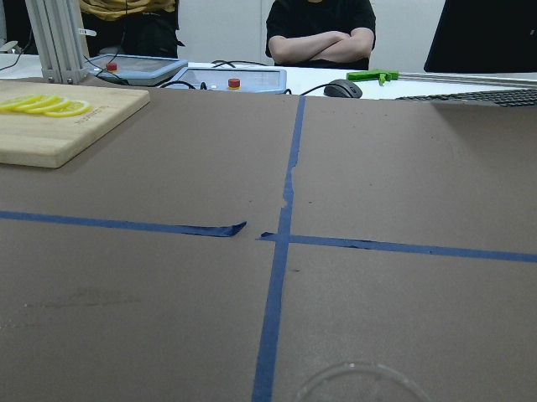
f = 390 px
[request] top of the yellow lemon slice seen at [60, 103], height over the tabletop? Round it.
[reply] 0.03 metres
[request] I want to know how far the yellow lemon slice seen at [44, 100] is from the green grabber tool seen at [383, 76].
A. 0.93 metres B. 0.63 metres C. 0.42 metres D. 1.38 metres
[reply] A
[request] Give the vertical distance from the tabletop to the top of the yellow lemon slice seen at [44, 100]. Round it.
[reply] 0.03 metres
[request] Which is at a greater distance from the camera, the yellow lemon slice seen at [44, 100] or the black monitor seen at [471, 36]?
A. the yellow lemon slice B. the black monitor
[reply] B
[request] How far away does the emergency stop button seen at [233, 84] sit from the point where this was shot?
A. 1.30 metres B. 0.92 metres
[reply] B
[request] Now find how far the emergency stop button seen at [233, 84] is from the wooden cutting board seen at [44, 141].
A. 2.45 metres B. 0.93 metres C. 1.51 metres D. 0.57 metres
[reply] D
